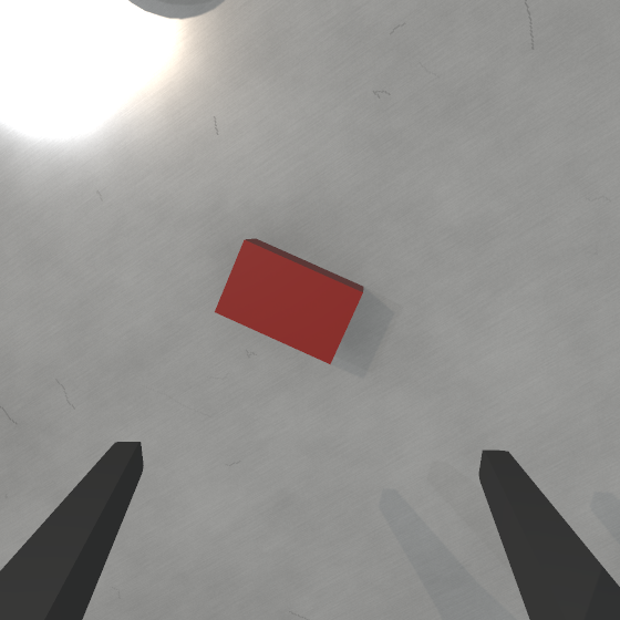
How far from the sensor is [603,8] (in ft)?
0.727

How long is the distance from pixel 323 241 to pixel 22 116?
0.463ft

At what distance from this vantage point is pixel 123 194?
0.823ft

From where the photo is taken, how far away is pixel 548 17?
0.735ft

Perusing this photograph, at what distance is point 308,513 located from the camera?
0.263m

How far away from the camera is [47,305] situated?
262mm

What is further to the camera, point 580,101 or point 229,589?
point 229,589

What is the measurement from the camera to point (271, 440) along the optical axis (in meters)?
0.260

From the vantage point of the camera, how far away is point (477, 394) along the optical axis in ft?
0.812

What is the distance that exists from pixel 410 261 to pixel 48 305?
16.2cm

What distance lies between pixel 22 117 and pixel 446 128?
0.180 metres

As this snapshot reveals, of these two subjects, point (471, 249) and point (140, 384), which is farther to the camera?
point (140, 384)

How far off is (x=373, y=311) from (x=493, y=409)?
6.6 centimetres

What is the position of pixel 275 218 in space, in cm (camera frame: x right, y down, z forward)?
(-1.5, -3.9, 24.6)

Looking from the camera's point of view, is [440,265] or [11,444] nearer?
[440,265]

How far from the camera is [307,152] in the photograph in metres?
0.241

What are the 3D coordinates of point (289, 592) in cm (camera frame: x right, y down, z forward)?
(-1.0, 13.1, 27.0)
